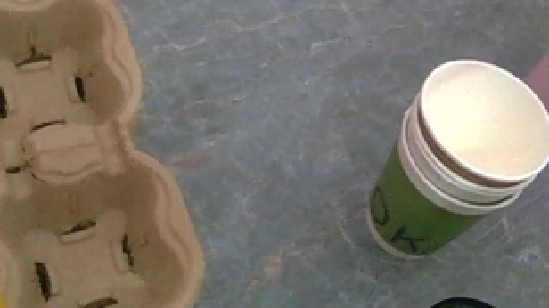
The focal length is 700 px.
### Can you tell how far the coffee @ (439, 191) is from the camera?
The distance between the lens and the coffee @ (439, 191) is 42.3cm.

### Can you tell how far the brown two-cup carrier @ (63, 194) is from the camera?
The distance between the lens and the brown two-cup carrier @ (63, 194) is 37.9cm.

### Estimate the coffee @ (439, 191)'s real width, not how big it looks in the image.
To grasp the coffee @ (439, 191), the gripper must open about 7.8cm.

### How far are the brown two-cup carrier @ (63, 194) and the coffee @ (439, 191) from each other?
The distance of the brown two-cup carrier @ (63, 194) from the coffee @ (439, 191) is about 21.5cm.

